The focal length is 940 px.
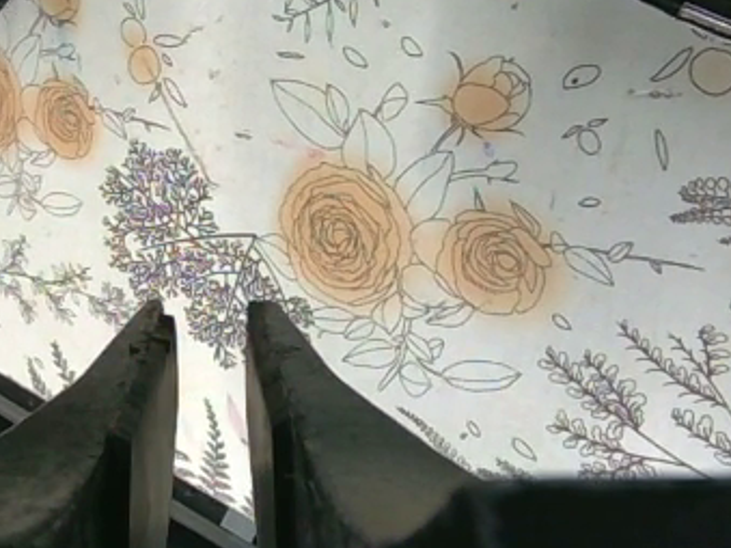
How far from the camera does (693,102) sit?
194 millimetres

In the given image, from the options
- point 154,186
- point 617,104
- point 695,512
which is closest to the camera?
point 695,512

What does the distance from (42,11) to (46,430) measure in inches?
8.84

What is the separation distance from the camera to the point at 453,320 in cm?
24.0

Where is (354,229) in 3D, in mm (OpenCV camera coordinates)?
(-4, -12, 246)

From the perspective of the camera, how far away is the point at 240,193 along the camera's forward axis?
261 millimetres

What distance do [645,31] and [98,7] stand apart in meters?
0.16

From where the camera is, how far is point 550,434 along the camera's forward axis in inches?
9.32

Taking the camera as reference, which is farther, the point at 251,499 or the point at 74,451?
the point at 251,499

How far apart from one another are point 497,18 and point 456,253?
5.7cm

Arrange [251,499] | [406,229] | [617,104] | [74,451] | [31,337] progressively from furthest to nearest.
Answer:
[31,337], [251,499], [406,229], [617,104], [74,451]

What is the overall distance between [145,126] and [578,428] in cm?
14.5

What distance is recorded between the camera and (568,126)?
208mm

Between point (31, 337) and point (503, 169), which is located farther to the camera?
point (31, 337)

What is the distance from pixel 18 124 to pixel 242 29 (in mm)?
106

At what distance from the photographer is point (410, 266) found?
24.1 centimetres

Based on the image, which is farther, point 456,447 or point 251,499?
point 251,499

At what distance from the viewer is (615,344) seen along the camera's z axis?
22.0 centimetres

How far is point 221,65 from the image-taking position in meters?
0.25

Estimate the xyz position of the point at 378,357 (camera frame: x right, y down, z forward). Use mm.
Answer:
(2, 22, 256)

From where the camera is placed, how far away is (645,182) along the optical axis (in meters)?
0.20

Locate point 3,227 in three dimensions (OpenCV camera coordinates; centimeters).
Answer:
(-13.2, -1.7, 32.4)
